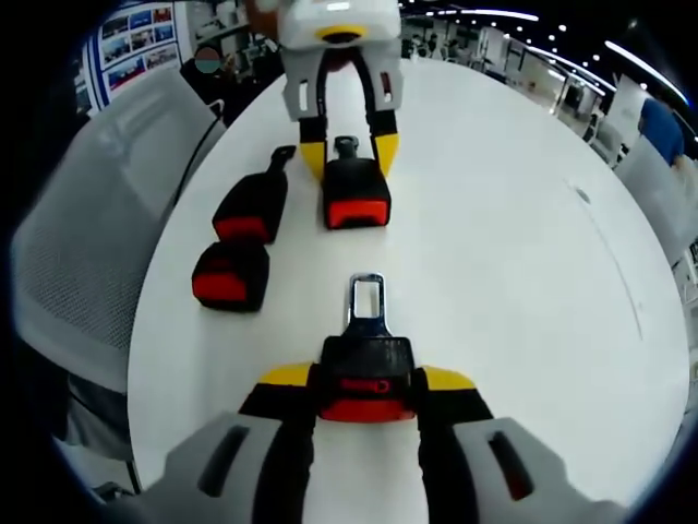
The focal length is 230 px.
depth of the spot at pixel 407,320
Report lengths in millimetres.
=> 139 mm
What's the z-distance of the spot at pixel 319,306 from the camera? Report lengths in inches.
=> 5.7 in
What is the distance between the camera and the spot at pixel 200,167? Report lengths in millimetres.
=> 250 mm
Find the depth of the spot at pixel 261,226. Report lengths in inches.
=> 6.0 in
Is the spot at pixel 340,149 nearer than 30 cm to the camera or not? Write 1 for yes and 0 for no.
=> 1
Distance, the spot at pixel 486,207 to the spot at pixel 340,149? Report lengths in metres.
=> 0.169 m
